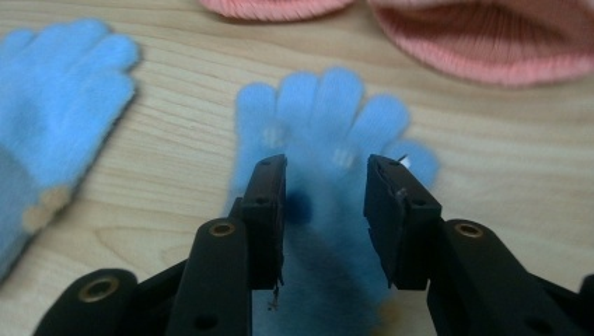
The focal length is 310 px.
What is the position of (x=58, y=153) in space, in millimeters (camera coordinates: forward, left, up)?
(128, 101, 7)

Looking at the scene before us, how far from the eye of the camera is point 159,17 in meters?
0.171

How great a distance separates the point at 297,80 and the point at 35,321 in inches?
5.59

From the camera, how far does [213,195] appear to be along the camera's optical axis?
0.127 m

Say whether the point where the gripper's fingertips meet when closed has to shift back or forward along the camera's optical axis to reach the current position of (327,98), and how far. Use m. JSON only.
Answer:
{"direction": "forward", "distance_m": 0.025}

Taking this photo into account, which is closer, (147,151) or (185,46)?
(147,151)

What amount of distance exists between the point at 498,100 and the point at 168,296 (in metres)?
0.152

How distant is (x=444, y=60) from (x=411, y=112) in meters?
0.031

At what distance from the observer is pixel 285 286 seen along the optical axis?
0.111 metres

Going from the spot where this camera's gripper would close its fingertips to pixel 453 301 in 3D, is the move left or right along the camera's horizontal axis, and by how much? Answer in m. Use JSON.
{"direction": "right", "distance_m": 0.022}

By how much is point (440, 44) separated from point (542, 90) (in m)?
0.051

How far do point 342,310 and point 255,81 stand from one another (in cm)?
10.8

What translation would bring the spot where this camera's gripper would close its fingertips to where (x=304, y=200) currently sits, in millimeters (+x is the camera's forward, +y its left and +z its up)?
(11, 5, -5)

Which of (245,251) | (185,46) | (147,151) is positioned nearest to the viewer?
(245,251)

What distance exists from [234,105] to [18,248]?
0.338 feet

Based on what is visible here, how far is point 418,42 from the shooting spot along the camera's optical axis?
144 millimetres

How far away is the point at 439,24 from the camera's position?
0.448 feet

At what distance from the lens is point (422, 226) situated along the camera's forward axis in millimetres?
71

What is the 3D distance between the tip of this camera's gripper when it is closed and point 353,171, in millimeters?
22

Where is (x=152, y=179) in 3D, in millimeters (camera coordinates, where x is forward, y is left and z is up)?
(131, 62, -5)

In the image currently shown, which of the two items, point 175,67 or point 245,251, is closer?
point 245,251

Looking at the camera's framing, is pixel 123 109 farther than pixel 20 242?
Yes

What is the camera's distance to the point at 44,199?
0.118m

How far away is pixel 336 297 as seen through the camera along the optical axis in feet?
0.354

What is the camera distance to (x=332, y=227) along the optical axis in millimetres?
119

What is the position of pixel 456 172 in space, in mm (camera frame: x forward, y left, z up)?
(126, -66, -2)

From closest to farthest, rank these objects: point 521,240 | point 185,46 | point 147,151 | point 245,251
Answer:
point 245,251
point 521,240
point 147,151
point 185,46
